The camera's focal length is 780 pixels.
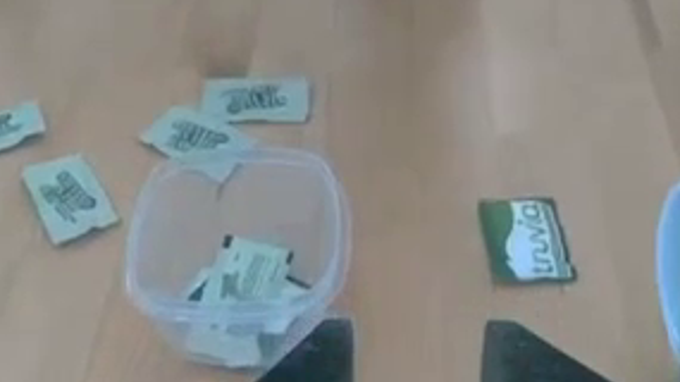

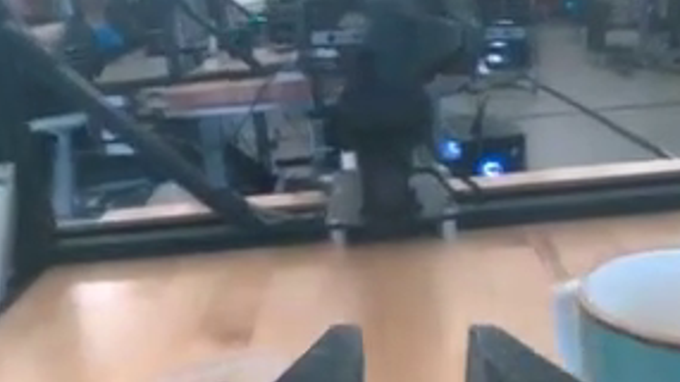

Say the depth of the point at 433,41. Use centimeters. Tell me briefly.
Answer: Depth: 56.3 centimeters.
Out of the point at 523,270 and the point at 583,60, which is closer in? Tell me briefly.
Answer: The point at 523,270.
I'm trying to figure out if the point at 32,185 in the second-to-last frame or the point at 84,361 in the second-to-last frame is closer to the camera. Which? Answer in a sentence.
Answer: Pretty sure it's the point at 84,361 in the second-to-last frame.
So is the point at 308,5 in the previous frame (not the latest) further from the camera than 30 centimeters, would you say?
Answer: Yep.
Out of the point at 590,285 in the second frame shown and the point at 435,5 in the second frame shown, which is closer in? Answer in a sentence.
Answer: The closer one is the point at 590,285 in the second frame shown.
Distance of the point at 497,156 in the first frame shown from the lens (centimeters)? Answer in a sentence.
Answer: It's 41.2 centimeters away.
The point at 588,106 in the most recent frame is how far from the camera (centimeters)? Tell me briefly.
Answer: Maybe 429.1 centimeters.
